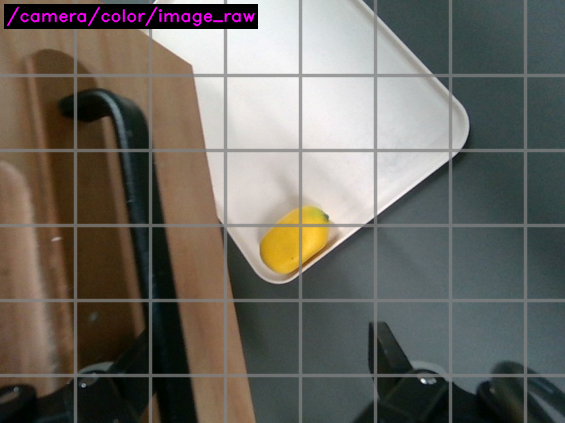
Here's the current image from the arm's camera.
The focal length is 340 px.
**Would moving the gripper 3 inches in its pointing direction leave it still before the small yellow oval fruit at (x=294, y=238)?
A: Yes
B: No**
A: Yes

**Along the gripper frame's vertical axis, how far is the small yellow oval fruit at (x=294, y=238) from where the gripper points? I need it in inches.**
0.2 inches up

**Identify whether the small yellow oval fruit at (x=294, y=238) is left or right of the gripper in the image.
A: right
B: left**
A: right

